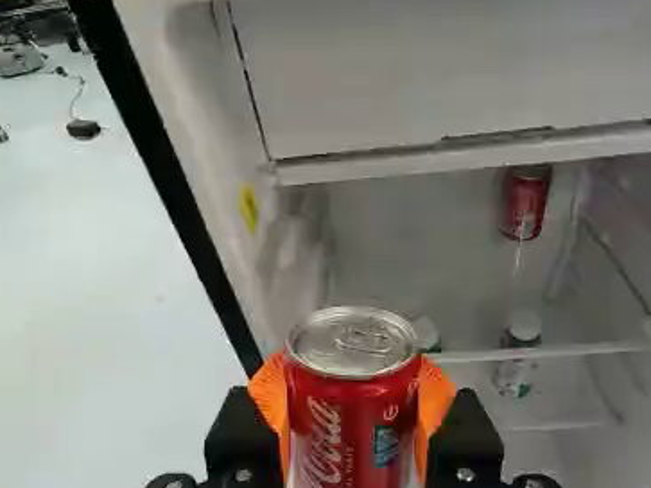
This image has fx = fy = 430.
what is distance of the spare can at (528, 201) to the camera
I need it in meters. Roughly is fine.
Approx. 0.57 m.

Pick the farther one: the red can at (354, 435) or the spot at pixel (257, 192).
The spot at pixel (257, 192).

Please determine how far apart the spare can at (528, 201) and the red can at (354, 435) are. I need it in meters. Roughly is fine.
Approx. 0.52 m.

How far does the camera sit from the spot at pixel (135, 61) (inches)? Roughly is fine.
Approx. 9 in.

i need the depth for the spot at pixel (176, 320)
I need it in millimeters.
Approx. 1153 mm.

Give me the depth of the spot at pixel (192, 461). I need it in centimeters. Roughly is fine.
Approx. 81 cm.

